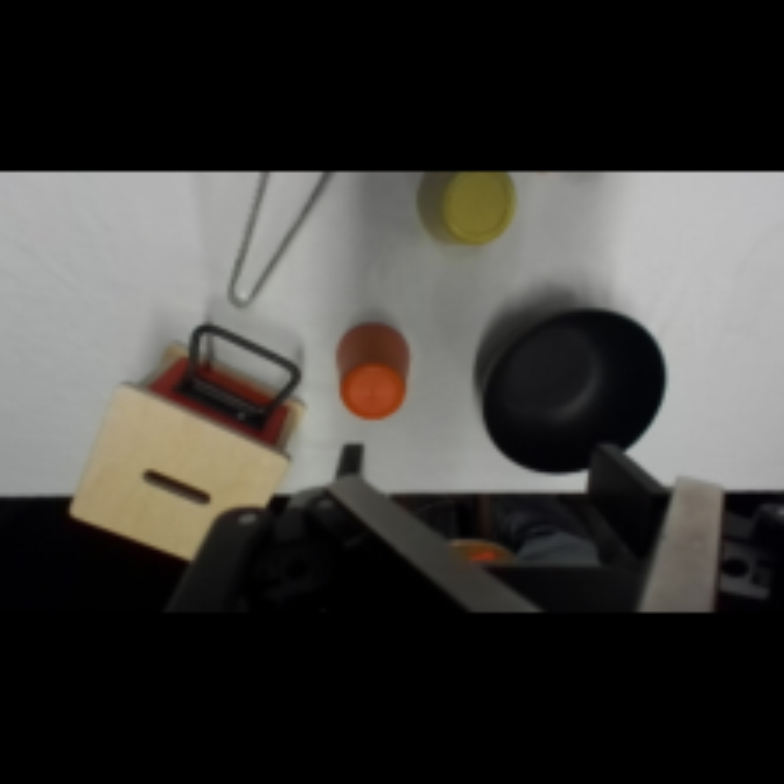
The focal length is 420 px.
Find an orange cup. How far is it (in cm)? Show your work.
Pixel: (372, 362)
Opposite edges: (341, 371), (407, 371)
Size in pixels = 407 - 341 = 66 px
True size: about 6.0 cm
Distance from the camera = focal length * true size / size in pixels = 420 * 6.0 / 66 = 38.2 cm
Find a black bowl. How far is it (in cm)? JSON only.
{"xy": [579, 383], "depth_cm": 47.0}
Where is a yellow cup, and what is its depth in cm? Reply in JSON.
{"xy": [460, 208], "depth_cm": 31.5}
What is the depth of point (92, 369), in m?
0.447
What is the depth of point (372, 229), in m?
0.398
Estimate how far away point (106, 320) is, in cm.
42.6
